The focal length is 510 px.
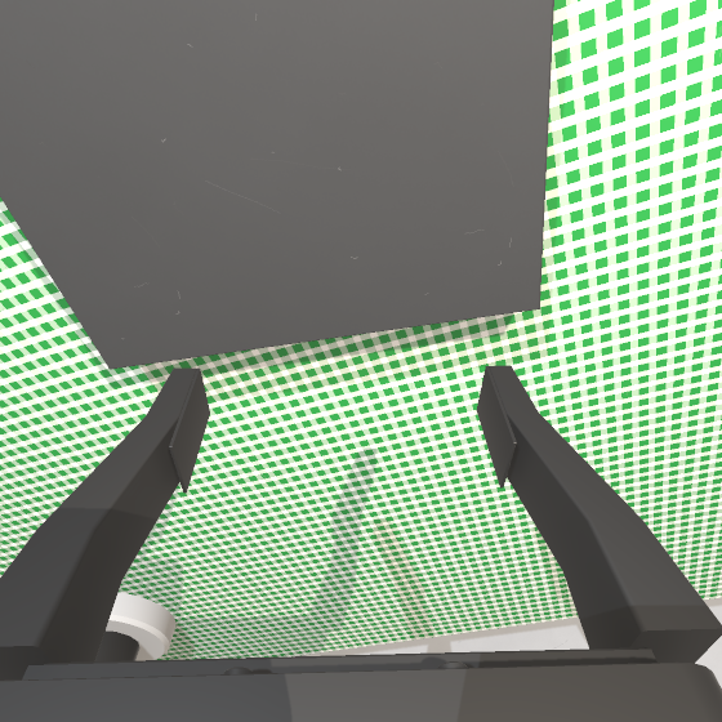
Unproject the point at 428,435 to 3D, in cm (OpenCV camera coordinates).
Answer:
(3.8, 4.1, 28.2)

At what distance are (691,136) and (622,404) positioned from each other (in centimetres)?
13.4

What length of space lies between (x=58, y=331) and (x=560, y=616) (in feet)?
1.372

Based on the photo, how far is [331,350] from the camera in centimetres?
24.6

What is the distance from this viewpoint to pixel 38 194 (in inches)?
7.02

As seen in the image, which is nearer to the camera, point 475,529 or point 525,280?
point 525,280

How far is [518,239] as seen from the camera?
187 mm

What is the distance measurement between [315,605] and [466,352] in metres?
0.273

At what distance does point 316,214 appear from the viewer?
182 mm

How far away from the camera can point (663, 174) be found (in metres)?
0.192

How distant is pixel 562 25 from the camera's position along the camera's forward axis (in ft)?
0.534

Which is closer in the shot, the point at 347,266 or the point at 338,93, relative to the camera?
the point at 338,93

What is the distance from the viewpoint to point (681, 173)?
191mm

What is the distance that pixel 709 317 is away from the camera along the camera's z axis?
23.2 centimetres

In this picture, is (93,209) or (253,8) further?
(93,209)

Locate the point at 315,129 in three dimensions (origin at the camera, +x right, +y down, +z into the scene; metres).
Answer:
(-0.015, -0.075, 0.164)

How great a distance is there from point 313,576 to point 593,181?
1.056 feet
